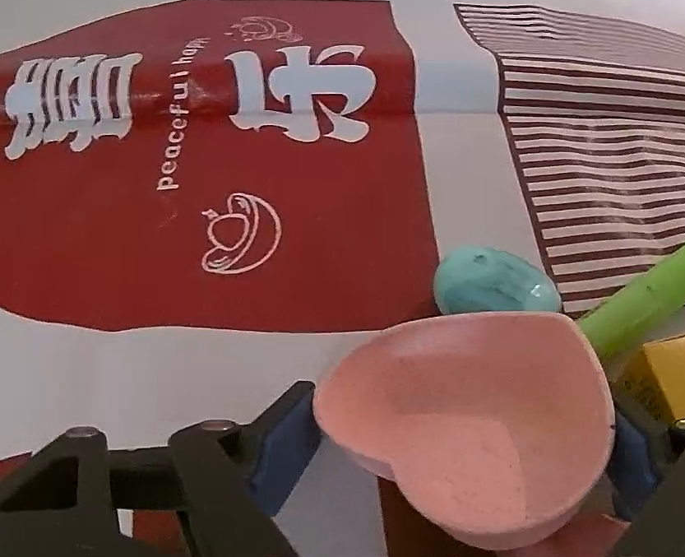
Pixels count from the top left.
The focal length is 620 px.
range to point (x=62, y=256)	20 centimeters
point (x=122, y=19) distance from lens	30 centimeters
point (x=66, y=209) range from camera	21 centimeters
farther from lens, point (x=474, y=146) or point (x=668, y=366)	Point (x=474, y=146)
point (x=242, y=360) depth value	18 centimeters
